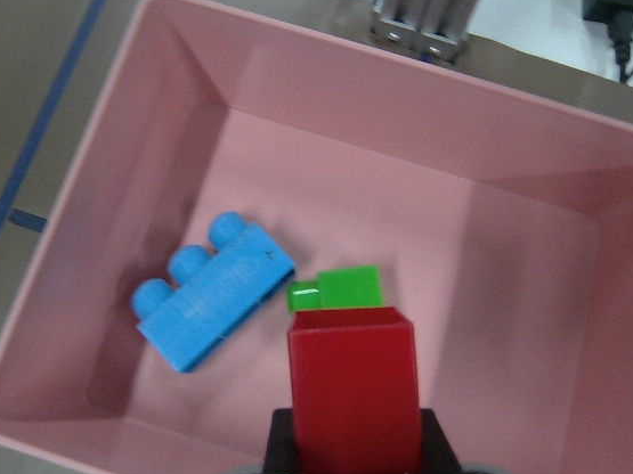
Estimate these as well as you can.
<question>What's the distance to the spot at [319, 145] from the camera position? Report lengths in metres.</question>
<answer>0.381 metres</answer>
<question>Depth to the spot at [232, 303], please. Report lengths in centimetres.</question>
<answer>31.6 centimetres</answer>
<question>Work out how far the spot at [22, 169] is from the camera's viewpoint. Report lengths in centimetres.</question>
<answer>37.0 centimetres</answer>
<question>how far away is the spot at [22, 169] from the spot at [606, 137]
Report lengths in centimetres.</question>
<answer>37.3 centimetres</answer>
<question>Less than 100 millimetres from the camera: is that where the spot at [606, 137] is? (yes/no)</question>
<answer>no</answer>
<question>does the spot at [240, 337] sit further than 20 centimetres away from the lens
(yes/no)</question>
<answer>yes</answer>
